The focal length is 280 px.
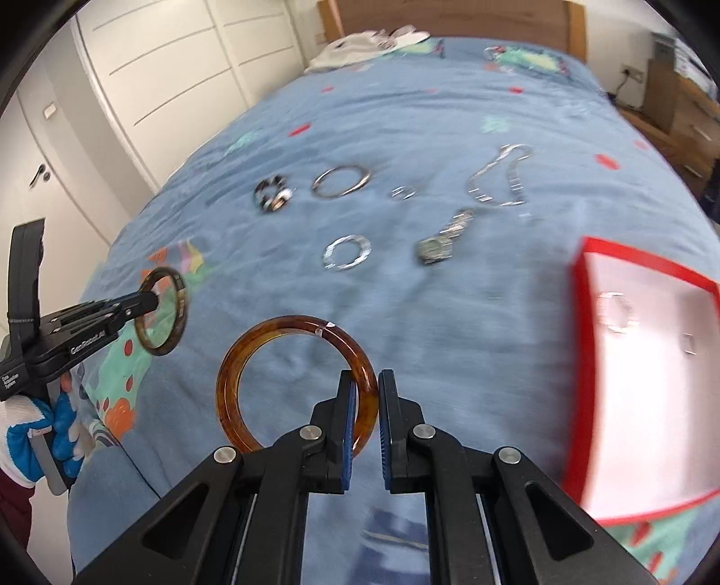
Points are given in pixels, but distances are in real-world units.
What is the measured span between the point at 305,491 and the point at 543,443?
0.150 meters

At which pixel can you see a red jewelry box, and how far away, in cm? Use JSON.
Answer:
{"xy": [585, 360], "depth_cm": 13.9}

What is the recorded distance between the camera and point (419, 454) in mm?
74

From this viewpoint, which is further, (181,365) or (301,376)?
(181,365)

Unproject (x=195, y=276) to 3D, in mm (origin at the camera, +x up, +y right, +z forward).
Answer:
(37, -204, 285)

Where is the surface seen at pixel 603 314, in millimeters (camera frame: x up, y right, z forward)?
(-5, 157, 134)

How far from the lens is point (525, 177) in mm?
262

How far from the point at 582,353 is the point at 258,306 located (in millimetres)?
265

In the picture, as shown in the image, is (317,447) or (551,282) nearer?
(317,447)

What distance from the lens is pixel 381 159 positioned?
1.046ft

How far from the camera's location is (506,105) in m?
0.405

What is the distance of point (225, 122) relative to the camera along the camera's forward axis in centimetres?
104.9

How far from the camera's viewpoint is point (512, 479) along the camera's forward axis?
5.5 centimetres

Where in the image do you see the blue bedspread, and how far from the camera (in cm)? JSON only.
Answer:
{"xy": [405, 112], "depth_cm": 40.8}

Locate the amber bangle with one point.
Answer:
(234, 360)

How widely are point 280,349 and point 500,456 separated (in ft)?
0.601

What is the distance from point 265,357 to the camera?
0.213 meters

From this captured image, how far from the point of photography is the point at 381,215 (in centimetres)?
26.3

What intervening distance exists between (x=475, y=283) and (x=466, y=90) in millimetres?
584

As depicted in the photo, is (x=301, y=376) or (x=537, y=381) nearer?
(x=537, y=381)
